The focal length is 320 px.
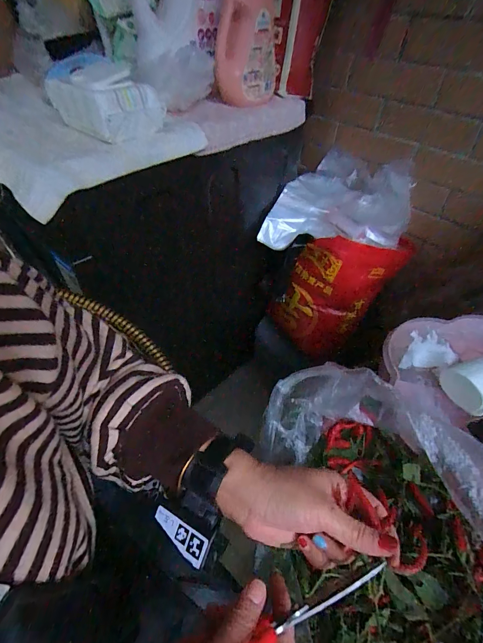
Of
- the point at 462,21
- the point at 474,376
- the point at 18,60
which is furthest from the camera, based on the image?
the point at 18,60

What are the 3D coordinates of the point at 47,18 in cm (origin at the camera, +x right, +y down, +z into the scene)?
(-44.2, -68.9, 71.8)

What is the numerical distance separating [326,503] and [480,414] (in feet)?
0.77

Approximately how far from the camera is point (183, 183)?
1.668 feet

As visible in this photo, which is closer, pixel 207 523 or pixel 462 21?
pixel 207 523

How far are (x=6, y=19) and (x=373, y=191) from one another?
0.86m

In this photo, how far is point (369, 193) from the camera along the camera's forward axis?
752 millimetres

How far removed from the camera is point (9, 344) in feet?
0.62

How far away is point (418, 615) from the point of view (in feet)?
0.89

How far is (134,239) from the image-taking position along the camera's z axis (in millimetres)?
517

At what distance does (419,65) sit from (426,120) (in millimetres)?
103

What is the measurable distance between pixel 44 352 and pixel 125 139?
375 mm

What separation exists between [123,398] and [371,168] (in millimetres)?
759

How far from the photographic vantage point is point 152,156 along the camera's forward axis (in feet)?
1.56

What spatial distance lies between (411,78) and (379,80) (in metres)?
0.06

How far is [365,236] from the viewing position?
2.251 ft

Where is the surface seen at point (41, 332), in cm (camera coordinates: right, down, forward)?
(-12.9, 0.7, 20.3)

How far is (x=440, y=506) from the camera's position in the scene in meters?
0.34

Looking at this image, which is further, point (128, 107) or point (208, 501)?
point (128, 107)

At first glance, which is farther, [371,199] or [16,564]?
[371,199]

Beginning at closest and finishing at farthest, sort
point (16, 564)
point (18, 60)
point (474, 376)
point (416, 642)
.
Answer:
point (16, 564)
point (416, 642)
point (474, 376)
point (18, 60)

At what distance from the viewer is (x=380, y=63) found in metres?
0.59

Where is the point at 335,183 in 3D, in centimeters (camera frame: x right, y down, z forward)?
(23.7, -35.0, 79.9)
